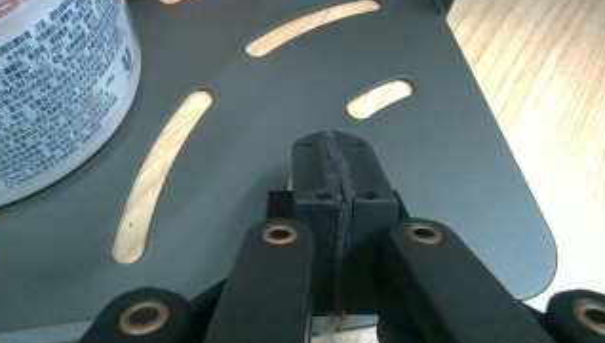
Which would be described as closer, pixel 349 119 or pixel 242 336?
pixel 242 336

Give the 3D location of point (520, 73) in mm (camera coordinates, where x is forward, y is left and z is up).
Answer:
(148, -77, 35)

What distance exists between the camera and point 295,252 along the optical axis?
0.063 metres

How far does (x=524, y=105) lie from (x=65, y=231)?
0.474 ft

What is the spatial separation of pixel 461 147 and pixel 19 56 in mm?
115

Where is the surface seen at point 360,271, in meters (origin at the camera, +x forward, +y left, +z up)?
(0.076, -0.010, -0.018)

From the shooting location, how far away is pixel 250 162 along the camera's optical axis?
11.7 centimetres

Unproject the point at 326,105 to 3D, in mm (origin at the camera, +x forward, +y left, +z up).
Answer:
(130, -7, 21)

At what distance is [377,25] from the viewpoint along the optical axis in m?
0.150

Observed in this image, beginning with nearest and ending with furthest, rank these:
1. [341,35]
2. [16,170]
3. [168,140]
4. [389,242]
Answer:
[389,242] < [16,170] < [168,140] < [341,35]

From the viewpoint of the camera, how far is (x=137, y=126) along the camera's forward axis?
0.119 metres

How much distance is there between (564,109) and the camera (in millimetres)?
141

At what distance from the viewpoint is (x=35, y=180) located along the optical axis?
10.0 cm

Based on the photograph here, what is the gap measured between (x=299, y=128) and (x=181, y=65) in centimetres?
4.5

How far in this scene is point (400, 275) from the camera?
6.4 cm

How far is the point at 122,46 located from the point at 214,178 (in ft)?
0.139

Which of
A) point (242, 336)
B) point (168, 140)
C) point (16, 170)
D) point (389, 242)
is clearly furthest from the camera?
point (168, 140)

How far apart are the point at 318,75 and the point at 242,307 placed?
0.098 m

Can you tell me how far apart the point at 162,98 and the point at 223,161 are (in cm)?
3.0

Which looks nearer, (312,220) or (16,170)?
(312,220)

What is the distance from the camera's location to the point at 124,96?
11.2cm

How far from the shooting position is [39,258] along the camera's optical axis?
0.323ft

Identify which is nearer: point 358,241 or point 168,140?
point 358,241
